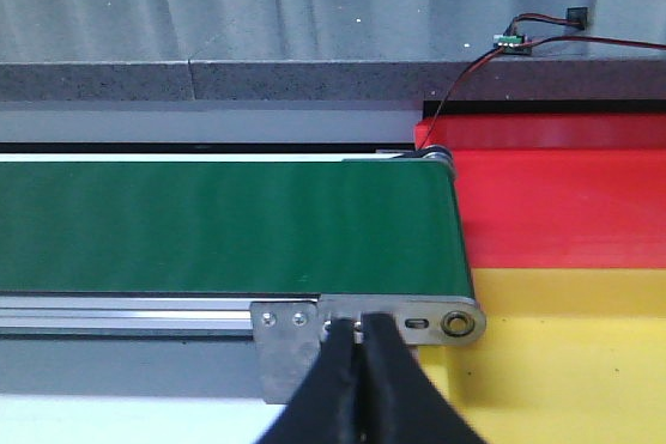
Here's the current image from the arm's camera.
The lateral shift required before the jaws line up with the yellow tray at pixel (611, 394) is 5.1 inches right.
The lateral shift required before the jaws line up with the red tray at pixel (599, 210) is 7.5 inches right.
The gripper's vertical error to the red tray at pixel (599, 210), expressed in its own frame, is 3.9 inches down.
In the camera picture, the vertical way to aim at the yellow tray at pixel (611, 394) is down.
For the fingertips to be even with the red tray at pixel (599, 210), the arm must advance 13.2 inches.
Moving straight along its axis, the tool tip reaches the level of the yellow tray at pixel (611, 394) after 6.1 inches.
